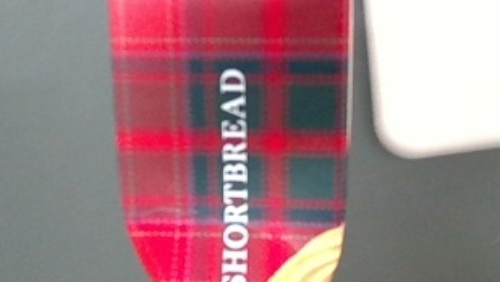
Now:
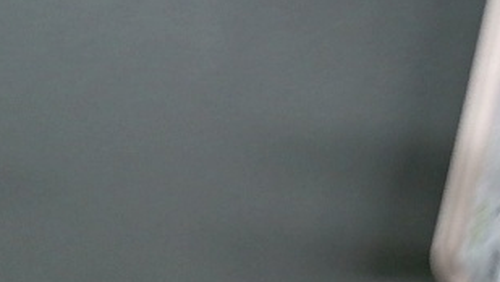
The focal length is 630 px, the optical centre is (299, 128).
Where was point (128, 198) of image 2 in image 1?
[102, 163]
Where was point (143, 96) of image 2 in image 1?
[84, 70]
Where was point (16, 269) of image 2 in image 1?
[29, 254]
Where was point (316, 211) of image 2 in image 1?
hidden
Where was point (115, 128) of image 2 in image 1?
[70, 106]
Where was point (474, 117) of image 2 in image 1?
out of view
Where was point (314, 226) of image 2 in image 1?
hidden
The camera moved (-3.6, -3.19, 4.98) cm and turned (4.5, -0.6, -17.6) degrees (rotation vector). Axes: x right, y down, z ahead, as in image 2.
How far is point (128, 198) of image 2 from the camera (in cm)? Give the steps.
Same point in image 1: (102, 163)
Lens distortion: small
With the camera's turn undone = (102, 163) rotated by (-4.5, 0.6, 17.6) degrees = (100, 151)
Disparity in y = 151 - 198 = -47 px
Pixels from centre = 151 - 128 = 23 px
Depth = (focal length × move down - pixels from centre × move ahead) / disparity = (630 × (-3.19) - 23 × 4.98) / (-47) = (-2009.7 - 114.54) / (-47) = -2124.24 / (-47) = 45.2 cm
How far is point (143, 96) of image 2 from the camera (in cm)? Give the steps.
Same point in image 1: (84, 70)
Lens distortion: small
With the camera's turn undone = (84, 70) rotated by (-4.5, 0.6, 17.6) degrees = (113, 58)
Disparity in y = 58 - 96 = -38 px
Pixels from centre = 58 - 128 = -70 px
Depth = (focal length × move down - pixels from centre × move ahead) / disparity = (630 × (-3.19) - (-70) × 4.98) / (-38) = (-2009.7 - (-348.6)) / (-38) = -1661.1 / (-38) = 43.7 cm
